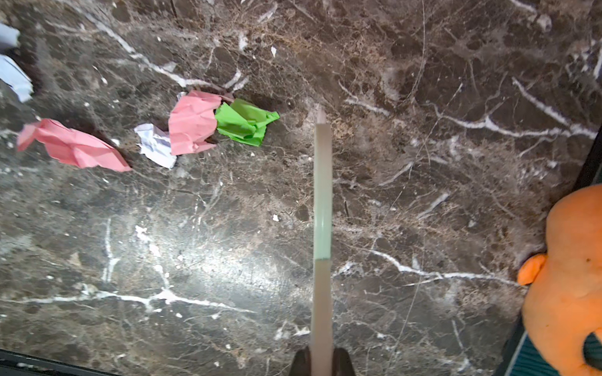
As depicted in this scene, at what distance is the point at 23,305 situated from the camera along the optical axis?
307 millimetres

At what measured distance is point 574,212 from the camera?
246mm

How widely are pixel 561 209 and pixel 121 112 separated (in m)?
0.47

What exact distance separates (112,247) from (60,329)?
117mm

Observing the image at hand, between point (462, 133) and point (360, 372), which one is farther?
point (360, 372)

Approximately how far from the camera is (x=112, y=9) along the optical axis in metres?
0.28

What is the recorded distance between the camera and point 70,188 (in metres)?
0.29

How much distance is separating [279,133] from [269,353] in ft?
0.80

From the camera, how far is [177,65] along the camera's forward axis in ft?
0.92

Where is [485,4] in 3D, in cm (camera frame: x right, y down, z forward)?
(18.3, -16.8, 26.6)

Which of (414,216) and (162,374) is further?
(162,374)

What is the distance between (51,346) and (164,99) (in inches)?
11.87

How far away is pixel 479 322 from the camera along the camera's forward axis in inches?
11.63

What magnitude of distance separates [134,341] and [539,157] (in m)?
0.50

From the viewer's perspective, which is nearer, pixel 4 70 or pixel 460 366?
pixel 4 70

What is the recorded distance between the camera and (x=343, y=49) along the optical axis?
27.3cm

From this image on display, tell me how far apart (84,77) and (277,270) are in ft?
0.87

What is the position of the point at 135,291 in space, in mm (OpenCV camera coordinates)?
(-187, 111, 303)

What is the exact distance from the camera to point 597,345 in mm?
259

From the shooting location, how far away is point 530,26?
0.27 meters

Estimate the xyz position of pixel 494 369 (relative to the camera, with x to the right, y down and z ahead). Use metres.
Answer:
(0.248, 0.217, 0.300)
